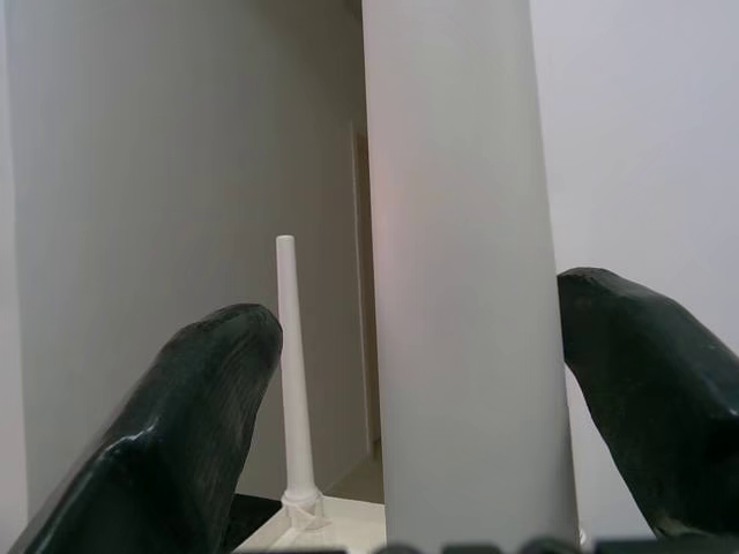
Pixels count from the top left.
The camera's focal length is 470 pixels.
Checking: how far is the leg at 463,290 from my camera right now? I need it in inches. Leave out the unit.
3.2

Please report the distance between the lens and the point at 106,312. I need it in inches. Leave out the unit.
31.2

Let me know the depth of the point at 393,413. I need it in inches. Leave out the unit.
3.4

